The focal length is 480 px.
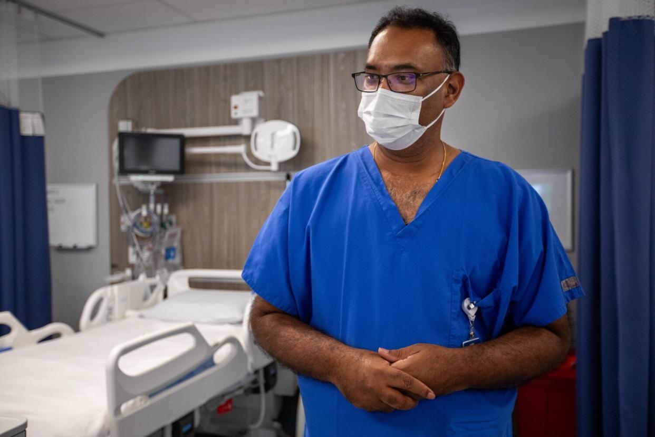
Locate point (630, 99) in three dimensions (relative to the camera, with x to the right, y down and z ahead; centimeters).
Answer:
(114, -45, 181)

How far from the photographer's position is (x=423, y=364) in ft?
3.16

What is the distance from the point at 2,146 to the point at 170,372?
6.44ft

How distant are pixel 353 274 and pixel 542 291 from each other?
1.42 feet

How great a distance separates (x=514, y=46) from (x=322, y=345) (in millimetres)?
2547

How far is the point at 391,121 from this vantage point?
1.15 meters

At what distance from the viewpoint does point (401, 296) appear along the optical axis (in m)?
1.08

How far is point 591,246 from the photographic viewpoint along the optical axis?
6.53 ft

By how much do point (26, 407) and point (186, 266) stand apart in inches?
76.2

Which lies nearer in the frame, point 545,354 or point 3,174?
point 545,354

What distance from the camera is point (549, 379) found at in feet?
8.10

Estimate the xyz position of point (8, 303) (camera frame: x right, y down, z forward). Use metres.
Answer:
(-1.92, 0.51, 2.89)

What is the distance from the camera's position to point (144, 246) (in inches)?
138

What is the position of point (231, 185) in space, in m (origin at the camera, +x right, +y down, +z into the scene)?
(-0.68, -0.24, 3.43)

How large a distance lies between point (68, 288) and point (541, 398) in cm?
348

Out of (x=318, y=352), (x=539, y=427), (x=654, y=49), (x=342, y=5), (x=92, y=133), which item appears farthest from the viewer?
(x=92, y=133)

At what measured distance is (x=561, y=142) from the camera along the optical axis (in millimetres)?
2844

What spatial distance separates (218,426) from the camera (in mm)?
2807

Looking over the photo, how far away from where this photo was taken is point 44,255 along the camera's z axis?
10.3 ft

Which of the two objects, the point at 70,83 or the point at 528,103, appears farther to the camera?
the point at 70,83

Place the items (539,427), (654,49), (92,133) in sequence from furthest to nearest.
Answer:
1. (92,133)
2. (539,427)
3. (654,49)

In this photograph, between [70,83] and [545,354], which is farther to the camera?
[70,83]

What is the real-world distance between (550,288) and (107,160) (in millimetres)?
3473
